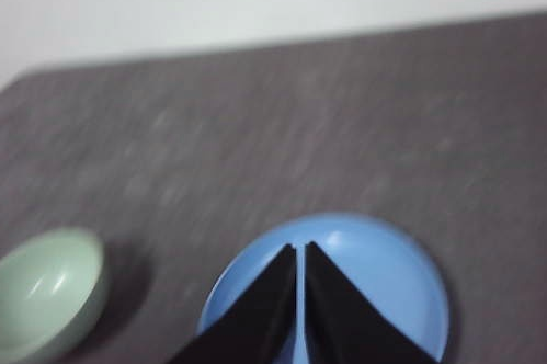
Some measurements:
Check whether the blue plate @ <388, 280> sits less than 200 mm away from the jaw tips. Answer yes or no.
No
